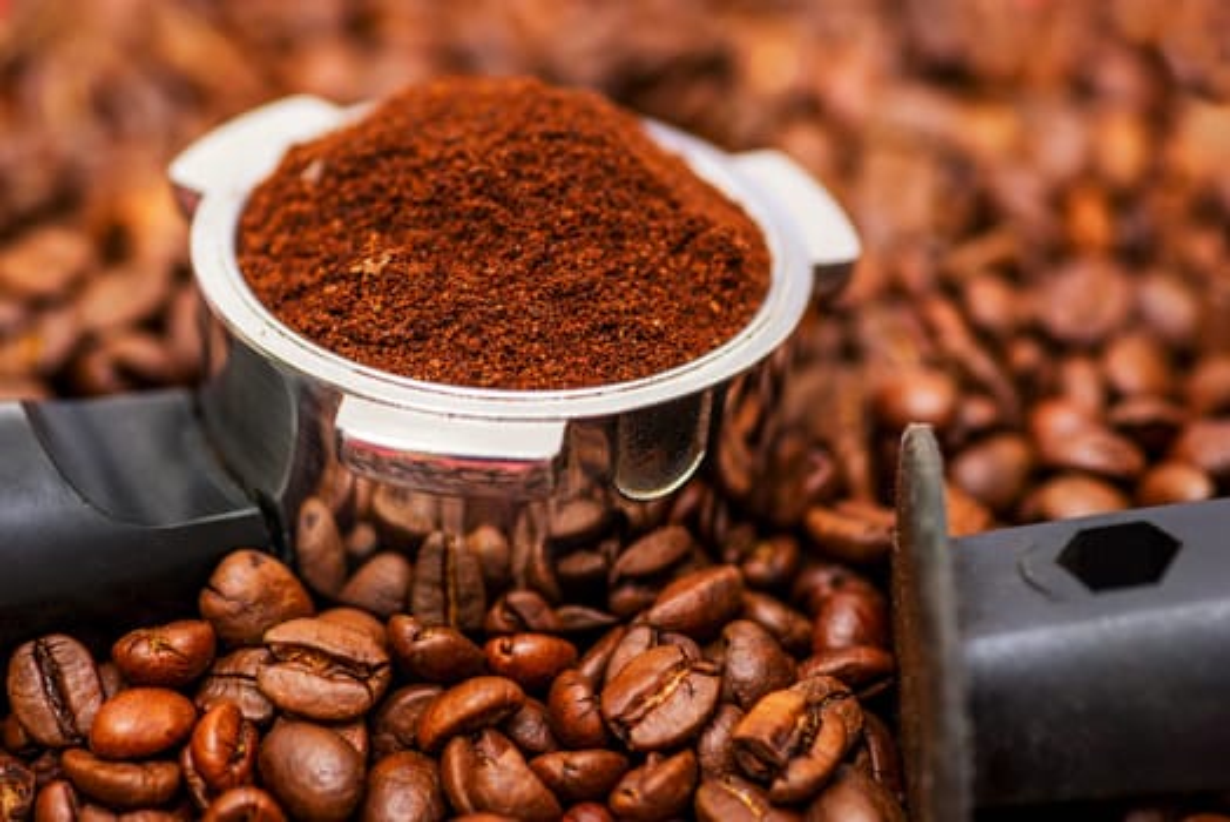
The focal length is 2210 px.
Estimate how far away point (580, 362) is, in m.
0.22
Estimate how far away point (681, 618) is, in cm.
22.3
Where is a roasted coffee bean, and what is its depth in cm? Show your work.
Position in the image: (322, 670)
Edges: (266, 665), (388, 679)
Apparent size = sqrt((388 - 266)^2 + (679 - 665)^2) = 123 px
Actual size: about 1.2 cm
Distance = focal length * actual size / apparent size = 2210 * 1.2 / 123 = 21.6 cm
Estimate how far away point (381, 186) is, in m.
0.23
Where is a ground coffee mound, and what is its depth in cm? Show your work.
Position in the image: (501, 243)
Edges: (242, 219), (768, 266)
Apparent size = sqrt((768 - 242)^2 + (266 - 219)^2) = 528 px
Actual size: about 5.5 cm
Distance = focal length * actual size / apparent size = 2210 * 5.5 / 528 = 23.0 cm
